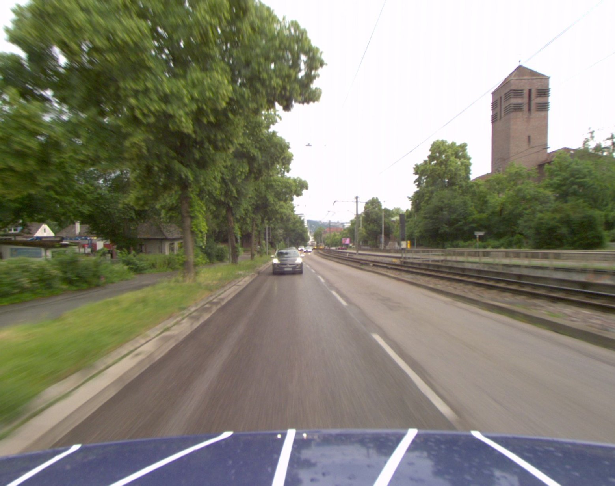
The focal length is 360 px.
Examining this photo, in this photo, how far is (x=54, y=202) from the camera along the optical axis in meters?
22.7

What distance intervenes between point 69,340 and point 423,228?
55888mm

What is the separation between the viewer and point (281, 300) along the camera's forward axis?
1114cm

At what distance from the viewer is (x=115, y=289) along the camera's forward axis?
13.2m

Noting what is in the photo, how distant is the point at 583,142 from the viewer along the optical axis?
50.3 meters

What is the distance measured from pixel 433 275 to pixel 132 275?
14686 mm

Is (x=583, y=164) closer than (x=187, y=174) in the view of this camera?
No

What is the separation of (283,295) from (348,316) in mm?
4228

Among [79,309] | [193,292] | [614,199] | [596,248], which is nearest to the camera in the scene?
[79,309]

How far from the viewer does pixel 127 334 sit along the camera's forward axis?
5.54m

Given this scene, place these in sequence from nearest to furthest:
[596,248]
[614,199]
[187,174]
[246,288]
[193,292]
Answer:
[193,292] < [187,174] < [246,288] < [596,248] < [614,199]

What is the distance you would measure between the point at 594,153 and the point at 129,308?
6542cm

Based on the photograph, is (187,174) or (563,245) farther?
(563,245)

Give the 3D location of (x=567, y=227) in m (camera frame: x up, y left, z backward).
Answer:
(1.38, -23.60, -33.92)

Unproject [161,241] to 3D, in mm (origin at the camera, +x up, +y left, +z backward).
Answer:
(222, 18466, -44260)

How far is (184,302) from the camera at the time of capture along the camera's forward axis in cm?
888

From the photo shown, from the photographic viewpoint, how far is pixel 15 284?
9.78 meters

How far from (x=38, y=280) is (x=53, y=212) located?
17809mm

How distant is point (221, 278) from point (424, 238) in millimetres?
48131

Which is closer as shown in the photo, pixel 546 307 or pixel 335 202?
pixel 546 307

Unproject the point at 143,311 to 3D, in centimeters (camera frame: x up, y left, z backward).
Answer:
(-154, 372, -789)

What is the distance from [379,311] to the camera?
9.14m

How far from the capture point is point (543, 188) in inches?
1819
